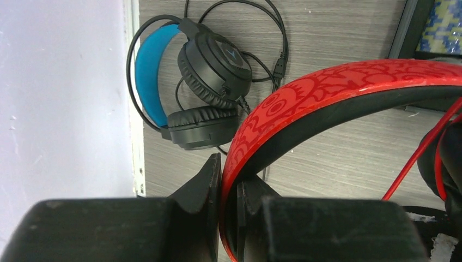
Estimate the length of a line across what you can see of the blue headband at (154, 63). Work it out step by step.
True size ≈ 13.4 cm
Edges: (147, 114), (160, 28)
Size in pixels = √((160 − 147)² + (114 − 28)²) = 87 px
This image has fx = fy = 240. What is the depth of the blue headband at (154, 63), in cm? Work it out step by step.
Depth = focal length × true size ÷ size in pixels = 240 × 13.4 ÷ 87 = 37.0 cm
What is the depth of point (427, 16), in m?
0.20
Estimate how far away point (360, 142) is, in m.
0.31
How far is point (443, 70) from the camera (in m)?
0.08
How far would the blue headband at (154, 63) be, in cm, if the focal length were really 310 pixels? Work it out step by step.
Depth = focal length × true size ÷ size in pixels = 310 × 13.4 ÷ 87 = 47.7 cm
